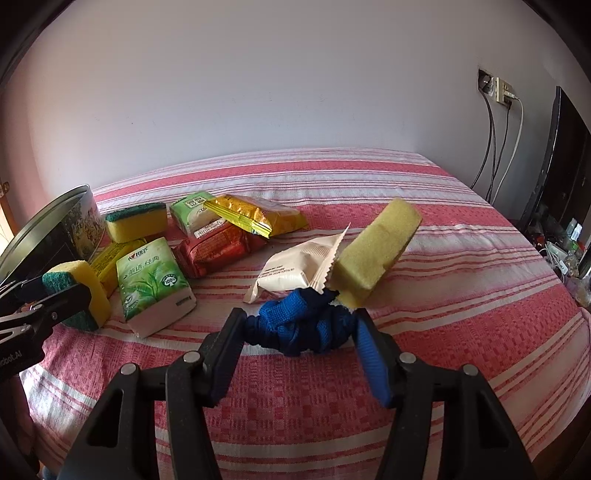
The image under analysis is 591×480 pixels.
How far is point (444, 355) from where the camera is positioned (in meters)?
0.108

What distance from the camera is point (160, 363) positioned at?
0.110 meters

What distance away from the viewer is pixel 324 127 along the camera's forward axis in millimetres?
427

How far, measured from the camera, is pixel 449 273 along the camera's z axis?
160mm

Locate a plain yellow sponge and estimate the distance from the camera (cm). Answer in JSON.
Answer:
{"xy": [377, 255], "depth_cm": 11.2}

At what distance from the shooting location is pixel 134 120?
352 millimetres

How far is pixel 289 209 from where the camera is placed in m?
0.195

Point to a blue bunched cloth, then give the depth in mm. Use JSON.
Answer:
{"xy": [301, 325], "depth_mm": 96}

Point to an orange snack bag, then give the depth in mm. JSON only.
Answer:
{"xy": [255, 214], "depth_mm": 153}

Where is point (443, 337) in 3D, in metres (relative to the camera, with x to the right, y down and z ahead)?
(0.094, 0.054, 0.117)

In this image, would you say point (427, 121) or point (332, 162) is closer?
point (332, 162)

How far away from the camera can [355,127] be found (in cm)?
42.7

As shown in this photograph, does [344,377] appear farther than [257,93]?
No

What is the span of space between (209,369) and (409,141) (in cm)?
57.5

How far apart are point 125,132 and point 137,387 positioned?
580 millimetres

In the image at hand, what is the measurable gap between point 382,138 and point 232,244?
449 millimetres

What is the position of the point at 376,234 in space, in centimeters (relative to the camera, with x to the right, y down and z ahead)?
(4.3, -1.1, 11.8)

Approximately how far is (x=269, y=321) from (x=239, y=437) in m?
0.063

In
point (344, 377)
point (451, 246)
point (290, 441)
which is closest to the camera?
point (290, 441)

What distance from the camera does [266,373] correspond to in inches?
4.33

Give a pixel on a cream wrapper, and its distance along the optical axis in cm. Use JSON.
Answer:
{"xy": [299, 268], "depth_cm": 11.3}
